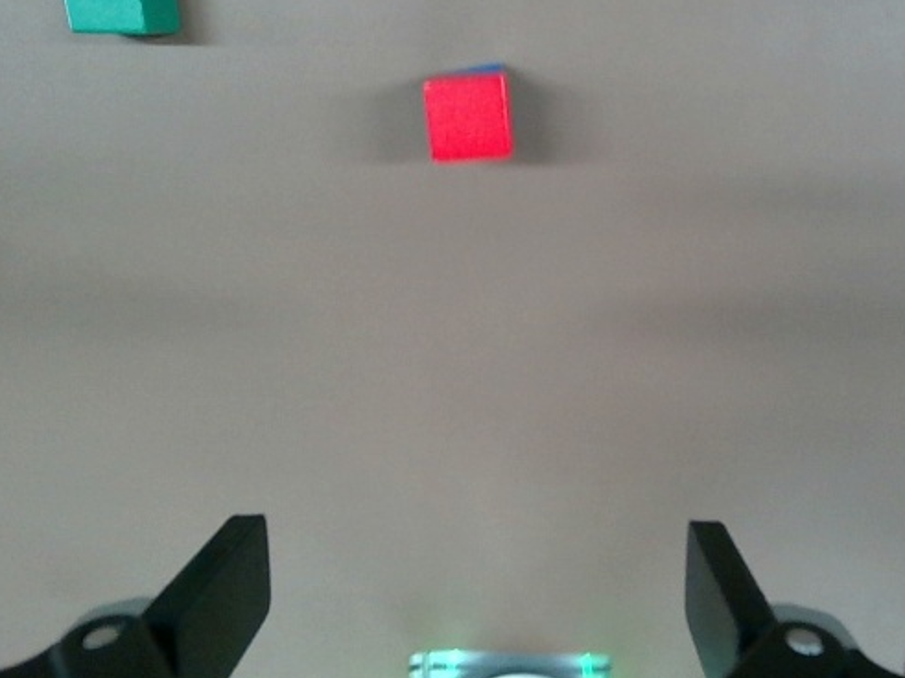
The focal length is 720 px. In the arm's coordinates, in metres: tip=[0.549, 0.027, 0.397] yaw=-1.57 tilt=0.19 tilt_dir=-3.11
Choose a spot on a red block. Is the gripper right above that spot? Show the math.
Red block: at (467, 105)
Going straight down, the gripper lands at: (508, 198)
Offset right in the picture: about -0.023 m
Offset up in the picture: about 0.076 m
Picture right, in the arm's axes = (cos(yaw), sin(yaw)) = (cos(-1.57), sin(-1.57)) = (0.001, -1.000)
Picture up, in the arm's axes = (-sin(yaw), cos(yaw)) = (1.000, 0.001)
Move = offset right * picture right + offset up * picture up = -0.023 * (0.001, -1.000) + 0.076 * (1.000, 0.001) = (0.076, 0.023) m
New position = tip + move = (0.549, 0.027) + (0.076, 0.023) = (0.625, 0.050) m
Distance to move = sqrt(0.076^2 + 0.023^2) = 0.079 m
Lined up (within 0.02 m)? 0.079 >= 0.02, so no
